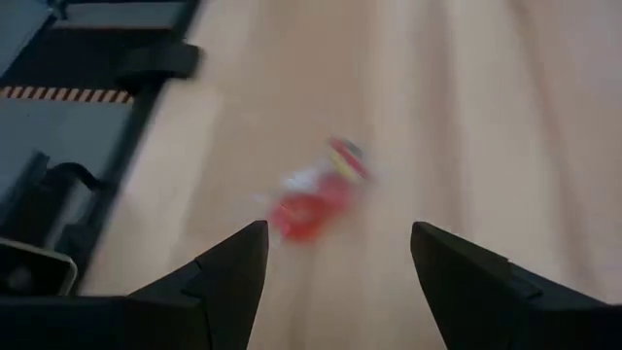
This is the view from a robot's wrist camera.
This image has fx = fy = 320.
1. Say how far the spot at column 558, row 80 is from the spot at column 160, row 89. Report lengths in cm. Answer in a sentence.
The actual distance between the spot at column 558, row 80 and the spot at column 160, row 89 is close to 24.5 centimeters.
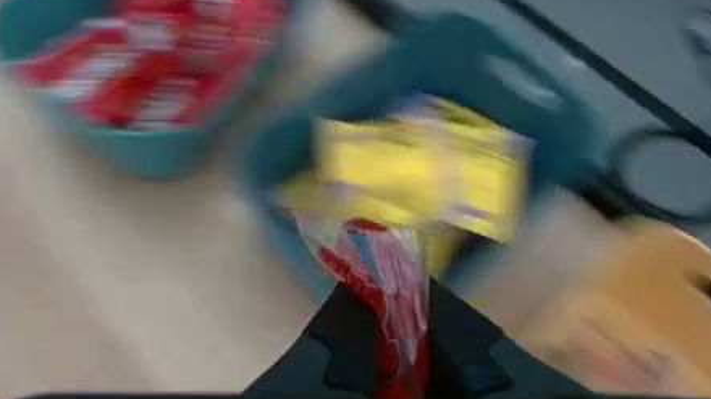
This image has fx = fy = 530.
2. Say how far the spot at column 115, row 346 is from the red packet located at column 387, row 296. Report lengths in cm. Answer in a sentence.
The actual distance between the spot at column 115, row 346 and the red packet located at column 387, row 296 is close to 27.0 centimeters.
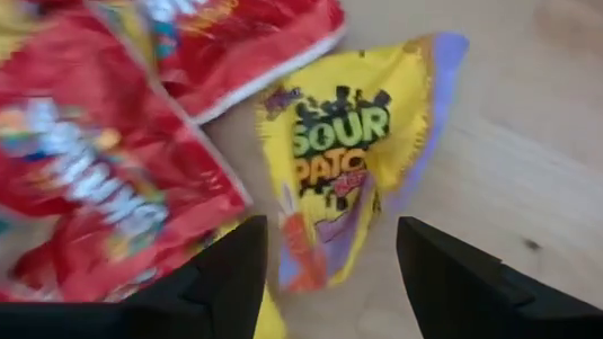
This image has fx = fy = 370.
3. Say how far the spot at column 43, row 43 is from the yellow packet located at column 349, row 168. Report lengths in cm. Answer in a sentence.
The actual distance between the spot at column 43, row 43 and the yellow packet located at column 349, row 168 is close to 10.1 centimeters.
